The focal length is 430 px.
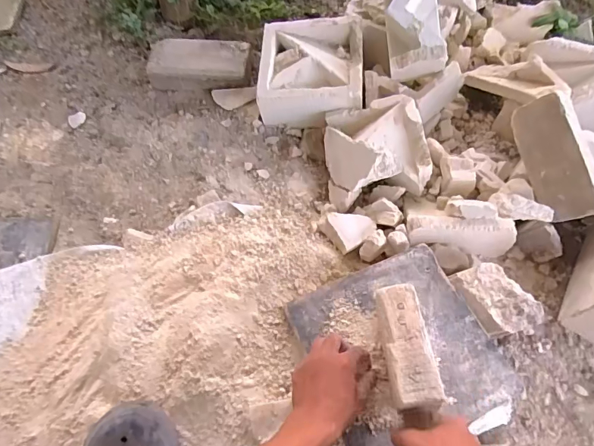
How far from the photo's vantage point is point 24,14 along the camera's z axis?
1.07 m

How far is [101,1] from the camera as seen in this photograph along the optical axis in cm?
108.3

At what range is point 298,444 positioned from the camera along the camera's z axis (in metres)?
0.40

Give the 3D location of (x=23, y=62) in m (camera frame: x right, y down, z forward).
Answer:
(-0.623, -0.365, 0.977)

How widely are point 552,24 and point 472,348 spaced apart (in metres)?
0.76

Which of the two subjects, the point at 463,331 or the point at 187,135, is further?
the point at 187,135

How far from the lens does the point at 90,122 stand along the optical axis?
0.89m

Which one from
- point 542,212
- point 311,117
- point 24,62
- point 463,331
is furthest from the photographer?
point 24,62

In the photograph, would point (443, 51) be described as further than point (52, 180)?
No

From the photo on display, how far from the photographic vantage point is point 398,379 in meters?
0.47

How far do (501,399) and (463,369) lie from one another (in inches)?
2.28

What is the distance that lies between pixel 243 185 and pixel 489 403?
0.52 m

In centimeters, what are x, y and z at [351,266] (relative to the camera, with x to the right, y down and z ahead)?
(9.0, 7.1, 70.2)

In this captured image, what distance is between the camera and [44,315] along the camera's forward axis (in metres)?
0.68

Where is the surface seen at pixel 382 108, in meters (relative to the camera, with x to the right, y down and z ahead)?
(0.155, -0.206, 0.774)

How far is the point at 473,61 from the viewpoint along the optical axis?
944 mm

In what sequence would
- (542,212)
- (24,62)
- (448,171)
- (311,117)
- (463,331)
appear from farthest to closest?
(24,62), (311,117), (448,171), (542,212), (463,331)

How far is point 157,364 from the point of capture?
58.4 centimetres

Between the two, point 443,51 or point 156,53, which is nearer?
point 443,51

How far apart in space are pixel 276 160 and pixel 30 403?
55.1cm

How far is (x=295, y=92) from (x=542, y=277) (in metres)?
0.54

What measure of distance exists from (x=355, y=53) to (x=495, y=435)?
27.41 inches

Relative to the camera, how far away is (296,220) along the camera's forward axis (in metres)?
0.74
